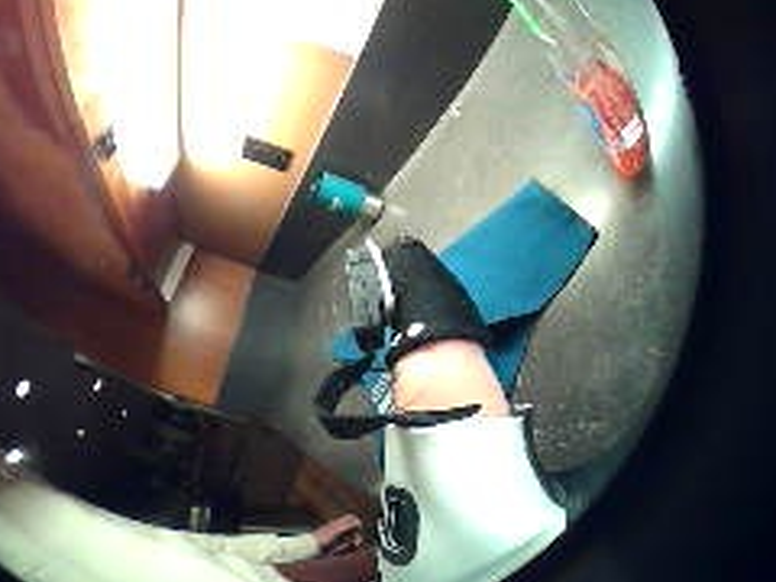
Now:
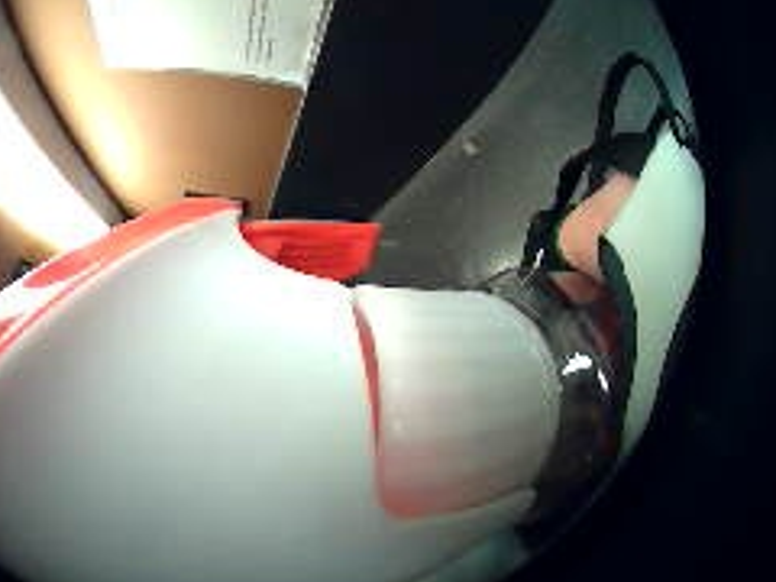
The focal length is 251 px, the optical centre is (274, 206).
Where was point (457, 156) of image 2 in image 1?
[448, 120]
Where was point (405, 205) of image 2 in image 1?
[416, 166]
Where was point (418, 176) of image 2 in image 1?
[427, 143]
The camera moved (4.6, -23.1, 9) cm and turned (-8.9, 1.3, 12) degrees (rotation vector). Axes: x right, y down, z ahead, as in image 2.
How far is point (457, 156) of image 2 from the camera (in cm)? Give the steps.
In image 1: (448, 120)
Lens distortion: too large to triangulate
Depth by eye ≈ 29.5 cm
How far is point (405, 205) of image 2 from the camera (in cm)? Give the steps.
In image 1: (416, 166)
Lens distortion: too large to triangulate
Depth by eye ≈ 41.2 cm
